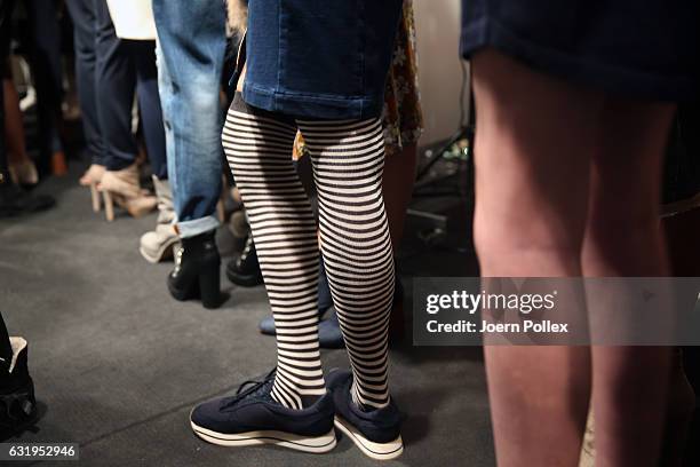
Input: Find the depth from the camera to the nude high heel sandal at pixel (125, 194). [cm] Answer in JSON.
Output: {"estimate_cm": 337.5}
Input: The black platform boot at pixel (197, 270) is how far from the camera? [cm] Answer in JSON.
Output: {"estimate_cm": 272.8}
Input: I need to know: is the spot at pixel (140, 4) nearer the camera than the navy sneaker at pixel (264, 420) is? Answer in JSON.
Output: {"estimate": false}
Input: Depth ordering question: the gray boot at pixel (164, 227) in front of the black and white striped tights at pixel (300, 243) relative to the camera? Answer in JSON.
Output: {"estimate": false}
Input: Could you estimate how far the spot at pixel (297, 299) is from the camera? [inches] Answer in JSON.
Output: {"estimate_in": 84.9}
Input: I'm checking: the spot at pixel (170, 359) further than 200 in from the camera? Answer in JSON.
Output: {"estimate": false}
